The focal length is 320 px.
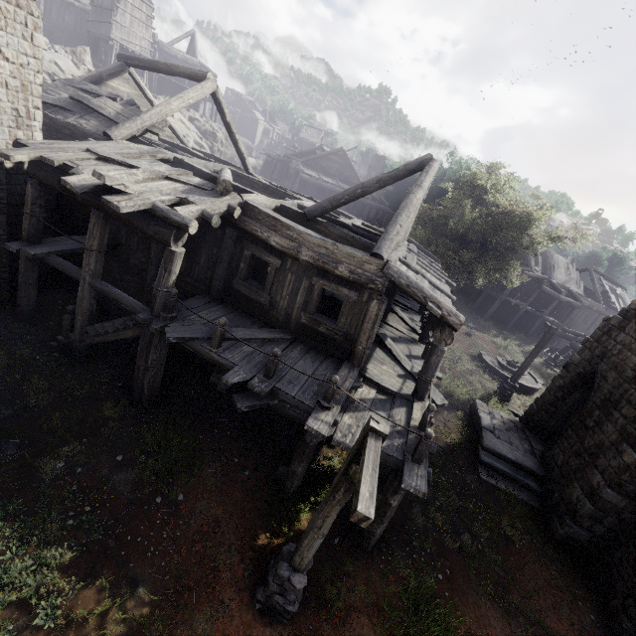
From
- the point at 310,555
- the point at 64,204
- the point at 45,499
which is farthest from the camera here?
the point at 64,204

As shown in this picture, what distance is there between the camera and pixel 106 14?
26500 millimetres

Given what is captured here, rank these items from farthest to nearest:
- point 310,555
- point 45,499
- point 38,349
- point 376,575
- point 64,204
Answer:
point 64,204 → point 38,349 → point 376,575 → point 45,499 → point 310,555

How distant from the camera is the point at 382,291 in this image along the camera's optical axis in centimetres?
827

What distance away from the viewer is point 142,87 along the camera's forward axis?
48.8ft

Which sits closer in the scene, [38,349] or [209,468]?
[209,468]

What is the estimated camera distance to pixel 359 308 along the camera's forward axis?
8680 millimetres

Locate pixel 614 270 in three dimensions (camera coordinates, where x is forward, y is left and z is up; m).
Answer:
(66.75, -62.27, 9.91)

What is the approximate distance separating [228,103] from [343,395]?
83.4m

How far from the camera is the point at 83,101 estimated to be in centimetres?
1083

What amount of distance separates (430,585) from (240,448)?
5743mm

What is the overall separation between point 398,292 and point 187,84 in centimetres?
3647

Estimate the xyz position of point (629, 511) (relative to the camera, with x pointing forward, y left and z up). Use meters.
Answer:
(9.31, -9.12, -5.66)

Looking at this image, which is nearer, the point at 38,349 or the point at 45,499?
the point at 45,499

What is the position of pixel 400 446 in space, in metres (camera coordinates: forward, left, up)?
(7.13, -1.86, -2.89)

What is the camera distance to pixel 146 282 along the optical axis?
416 inches

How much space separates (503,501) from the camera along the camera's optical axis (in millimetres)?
11000

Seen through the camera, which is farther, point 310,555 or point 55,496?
point 55,496

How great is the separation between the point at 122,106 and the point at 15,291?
7.34m

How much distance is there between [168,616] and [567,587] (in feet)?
35.3

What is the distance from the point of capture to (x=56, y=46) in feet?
71.6

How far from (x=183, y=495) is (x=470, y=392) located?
1512 cm

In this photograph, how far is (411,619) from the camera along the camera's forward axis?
6.61 metres
